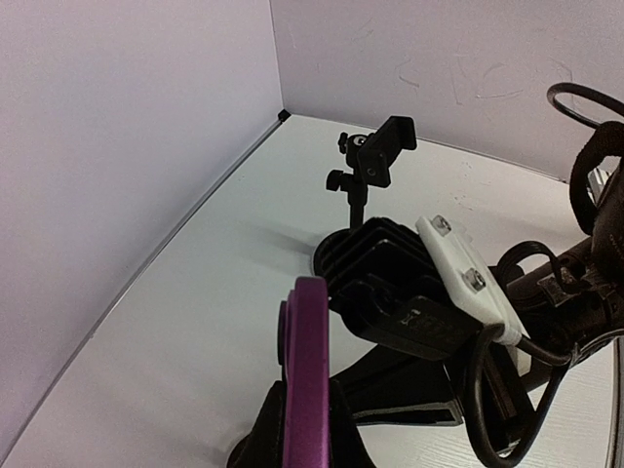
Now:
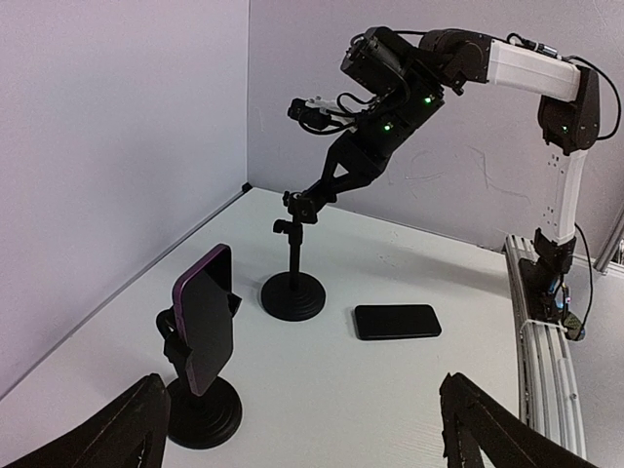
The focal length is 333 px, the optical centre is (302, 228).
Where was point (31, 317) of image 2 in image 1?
[43, 330]
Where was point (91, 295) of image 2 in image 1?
[109, 286]
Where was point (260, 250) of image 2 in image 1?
[308, 198]
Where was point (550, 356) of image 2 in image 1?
out of view
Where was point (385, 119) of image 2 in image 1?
moved
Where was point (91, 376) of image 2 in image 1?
[120, 391]
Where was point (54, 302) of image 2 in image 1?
[66, 307]
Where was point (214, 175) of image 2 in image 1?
[242, 108]
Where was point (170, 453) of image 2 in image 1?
out of view
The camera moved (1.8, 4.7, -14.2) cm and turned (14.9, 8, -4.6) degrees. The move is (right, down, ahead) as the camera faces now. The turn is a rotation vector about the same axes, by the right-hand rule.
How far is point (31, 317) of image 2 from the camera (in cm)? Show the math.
Match in image 1: (43, 330)
Lens distortion: too large to triangulate
Depth by eye ≈ 39.2 cm
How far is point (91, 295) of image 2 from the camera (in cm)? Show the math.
Match in image 1: (109, 286)
Lens distortion: too large to triangulate
Depth by eye ≈ 51.3 cm
